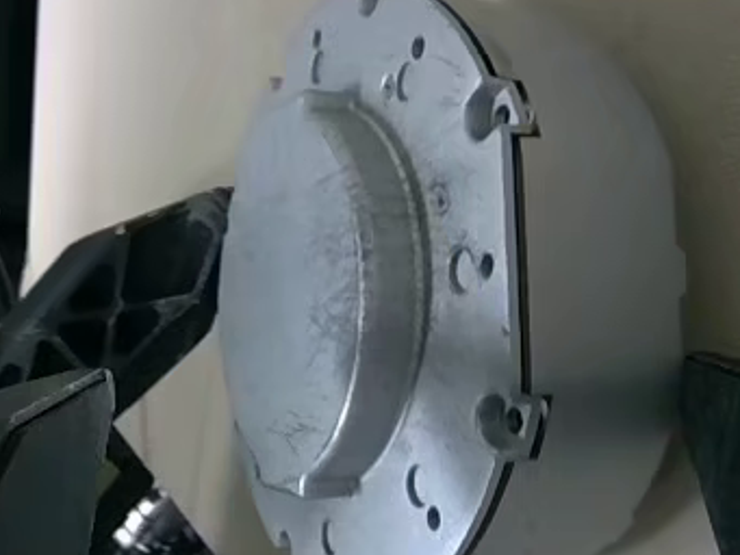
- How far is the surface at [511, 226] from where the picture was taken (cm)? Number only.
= 8.9
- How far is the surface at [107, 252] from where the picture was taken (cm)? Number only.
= 16.4
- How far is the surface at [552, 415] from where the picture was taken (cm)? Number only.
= 8.9
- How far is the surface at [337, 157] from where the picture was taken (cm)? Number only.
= 10.4
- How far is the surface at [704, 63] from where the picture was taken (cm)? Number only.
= 11.7
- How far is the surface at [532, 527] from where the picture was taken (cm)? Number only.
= 9.7
